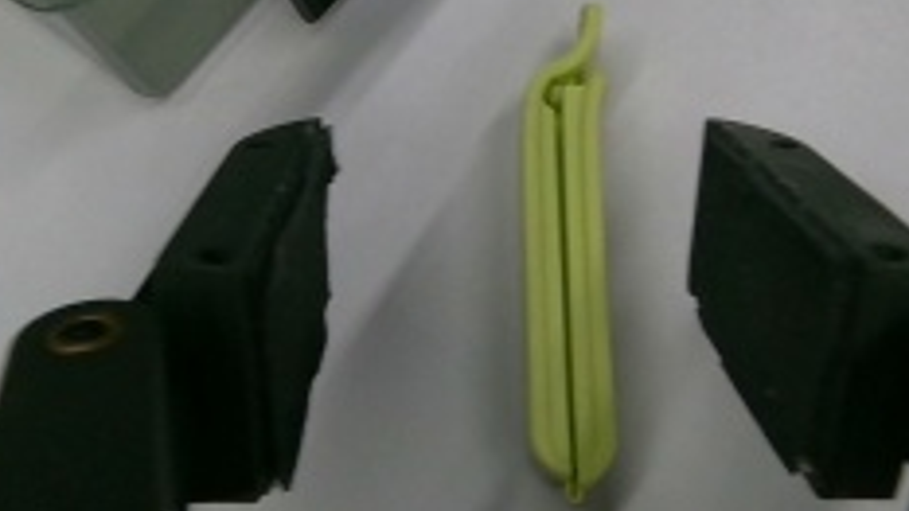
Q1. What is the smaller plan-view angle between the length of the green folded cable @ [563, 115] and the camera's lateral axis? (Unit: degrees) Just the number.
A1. 88

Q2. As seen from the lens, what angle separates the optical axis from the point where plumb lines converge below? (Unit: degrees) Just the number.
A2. 16

